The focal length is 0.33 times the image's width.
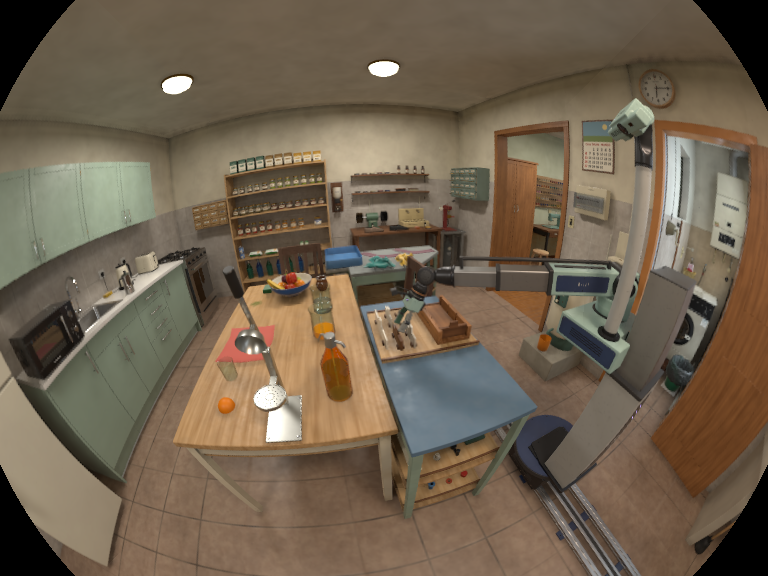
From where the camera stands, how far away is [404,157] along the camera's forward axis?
3298mm

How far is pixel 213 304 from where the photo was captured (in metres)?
2.934

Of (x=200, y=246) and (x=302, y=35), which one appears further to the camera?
(x=200, y=246)

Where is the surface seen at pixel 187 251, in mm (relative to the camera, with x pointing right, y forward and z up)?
(-2480, 2525, 461)

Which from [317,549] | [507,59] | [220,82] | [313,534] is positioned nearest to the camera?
[317,549]

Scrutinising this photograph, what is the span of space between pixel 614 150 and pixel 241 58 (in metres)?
2.905

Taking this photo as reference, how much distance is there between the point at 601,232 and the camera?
4.902 ft

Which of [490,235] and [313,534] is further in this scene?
[490,235]

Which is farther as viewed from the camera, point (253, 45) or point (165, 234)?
point (165, 234)

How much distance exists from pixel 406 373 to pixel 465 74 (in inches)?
104.52

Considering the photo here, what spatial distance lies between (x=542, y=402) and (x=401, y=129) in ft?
11.864

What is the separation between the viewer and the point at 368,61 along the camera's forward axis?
159.4 cm

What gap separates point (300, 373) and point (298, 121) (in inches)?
128.07

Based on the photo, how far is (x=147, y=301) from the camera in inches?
61.49

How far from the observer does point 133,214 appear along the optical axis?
5.116ft

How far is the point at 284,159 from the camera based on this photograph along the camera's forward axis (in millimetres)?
2773

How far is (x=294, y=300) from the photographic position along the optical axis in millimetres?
1552

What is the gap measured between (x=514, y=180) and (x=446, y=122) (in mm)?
1355

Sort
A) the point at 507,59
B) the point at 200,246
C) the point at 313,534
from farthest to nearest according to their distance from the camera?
1. the point at 200,246
2. the point at 507,59
3. the point at 313,534

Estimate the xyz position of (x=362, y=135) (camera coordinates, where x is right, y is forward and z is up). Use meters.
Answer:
(-0.294, 3.048, 2.086)

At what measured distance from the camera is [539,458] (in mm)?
918

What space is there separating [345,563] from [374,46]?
3.211m

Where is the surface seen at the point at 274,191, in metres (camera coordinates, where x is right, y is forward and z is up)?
(-1.489, 3.076, 1.312)
